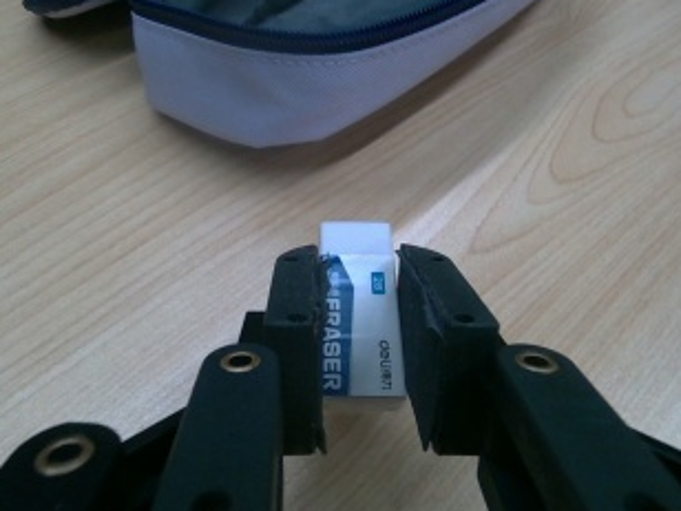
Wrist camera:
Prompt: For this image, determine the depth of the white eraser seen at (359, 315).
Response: 0.106m

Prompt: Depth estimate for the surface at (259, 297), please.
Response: 0.142m

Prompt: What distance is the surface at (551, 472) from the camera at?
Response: 0.055m

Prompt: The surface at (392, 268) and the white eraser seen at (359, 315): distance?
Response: 0.018m

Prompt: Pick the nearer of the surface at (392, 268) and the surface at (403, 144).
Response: the surface at (392, 268)

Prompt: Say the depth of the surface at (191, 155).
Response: 0.177m

